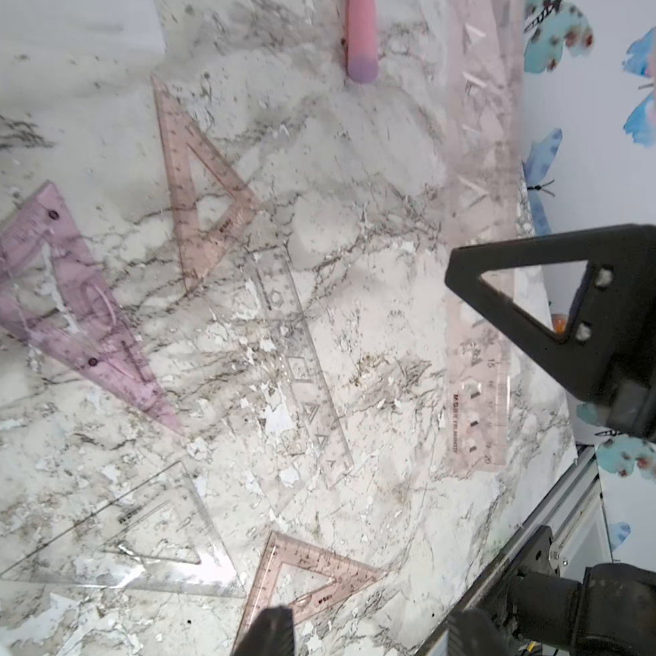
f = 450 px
Prompt: Should a rope on the pink set square at 202,197 be pulled rightwards to centre it in the frame?
Response: yes

Prompt: In a photo editor, should I drag the pink set square at 202,197 right or left to bring it horizontally closer to the purple set square at 57,300?
Response: left

Prompt: If the gripper moved sideways into the purple set square at 57,300, which side of the gripper, left or right, would trail behind the contact, as the camera sees it?
Response: right

Prompt: Ranked by vertical place in the image, with rank 1 nearest the top edge, which of the purple set square at 57,300 or the pink set square at 202,197 has the higher-numbered rank?
Response: the purple set square

